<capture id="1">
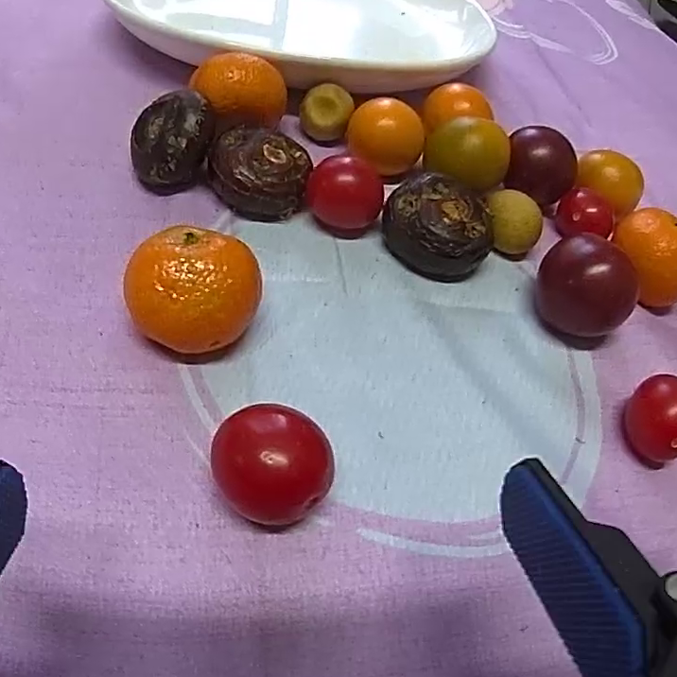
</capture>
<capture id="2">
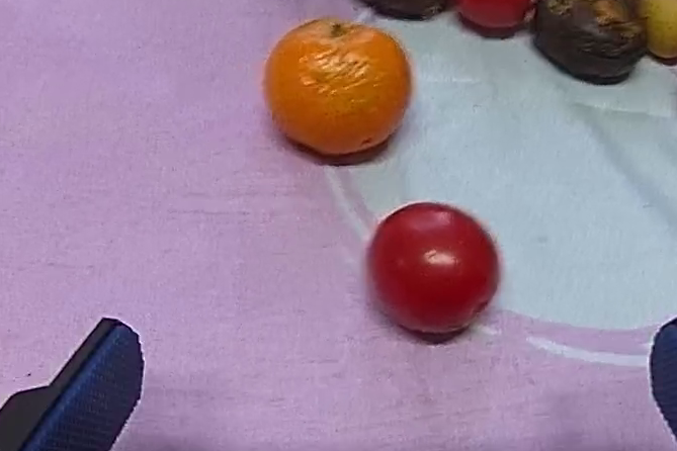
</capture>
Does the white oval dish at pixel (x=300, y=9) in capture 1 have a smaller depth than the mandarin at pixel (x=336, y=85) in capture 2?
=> no
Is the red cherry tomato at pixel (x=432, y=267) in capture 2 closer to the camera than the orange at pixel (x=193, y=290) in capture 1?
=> yes
